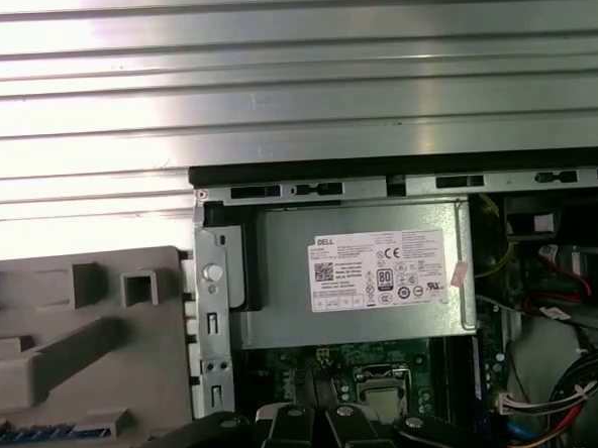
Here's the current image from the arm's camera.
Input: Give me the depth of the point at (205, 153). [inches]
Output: 15.0 in
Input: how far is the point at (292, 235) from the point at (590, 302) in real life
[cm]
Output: 23.8 cm
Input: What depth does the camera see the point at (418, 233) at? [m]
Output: 0.228 m
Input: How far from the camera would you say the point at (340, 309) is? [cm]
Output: 22.5 cm
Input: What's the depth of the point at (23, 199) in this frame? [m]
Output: 0.371 m
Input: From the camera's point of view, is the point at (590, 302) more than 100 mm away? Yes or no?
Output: yes
